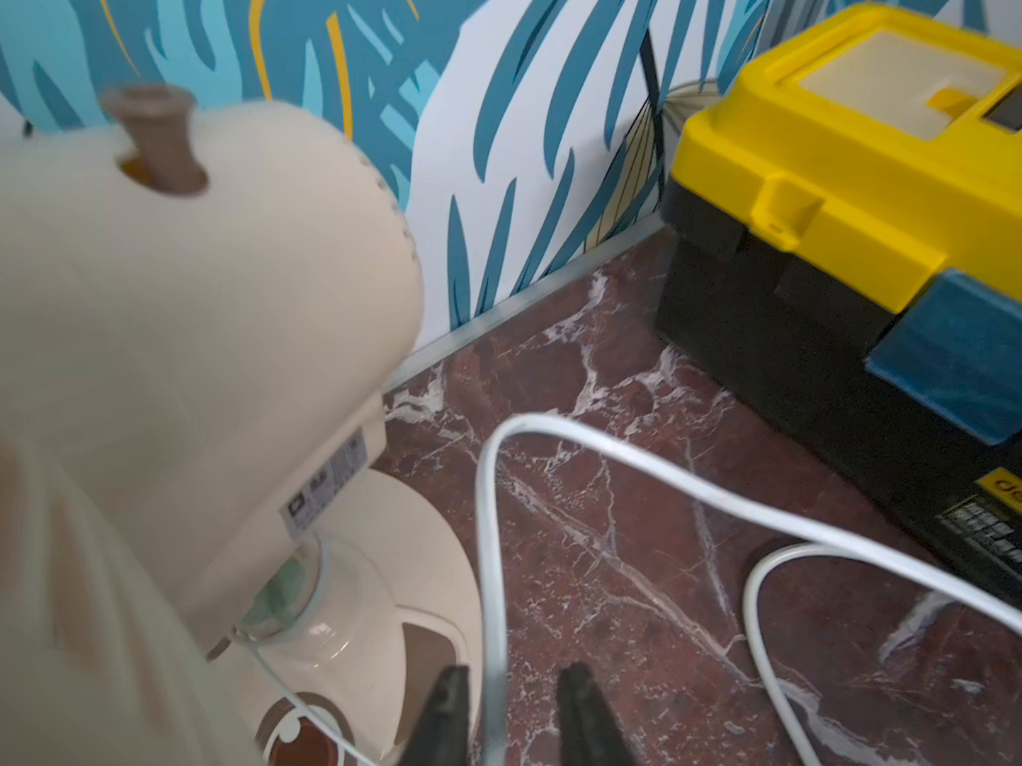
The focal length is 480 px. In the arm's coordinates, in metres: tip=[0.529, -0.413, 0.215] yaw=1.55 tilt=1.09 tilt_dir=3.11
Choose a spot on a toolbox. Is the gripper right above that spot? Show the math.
Toolbox: pixel (930, 195)
Where the gripper would land: (506, 739)
Offset right in the image ≈ 0.179 m
Offset up in the image ≈ 0.174 m
Image right, in the arm's axes = (cos(yaw), sin(yaw)) = (cos(1.55), sin(1.55)) = (0.021, 1.000)
Image up, in the arm's axes = (-sin(yaw), cos(yaw)) = (-1.000, 0.021)
Move = offset right × image right + offset up × image up = 0.179 × (0.021, 1.000) + 0.174 × (-1.000, 0.021) = (-0.170, 0.183) m
Goal = tip + move = (0.529, -0.413) + (-0.170, 0.183) = (0.359, -0.230) m
Distance to move = √((-0.170)² + 0.183²) = 0.250 m
Lined up (within 0.02 m)? 0.250 ≥ 0.02, so no
